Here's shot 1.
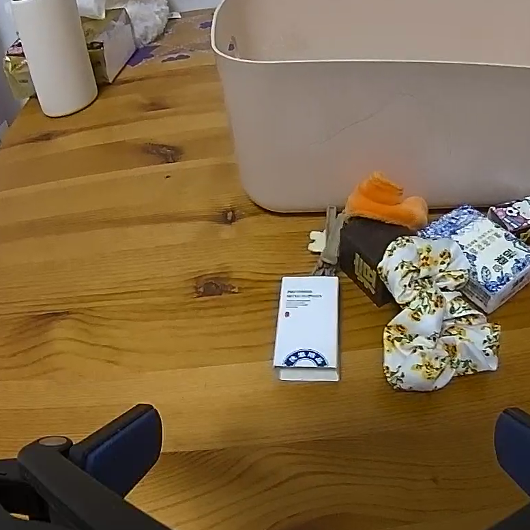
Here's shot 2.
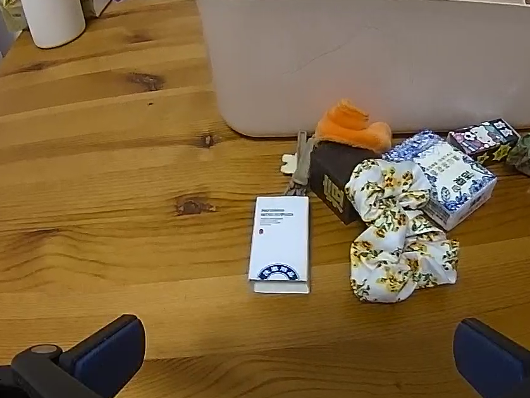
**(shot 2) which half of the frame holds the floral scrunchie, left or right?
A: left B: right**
B: right

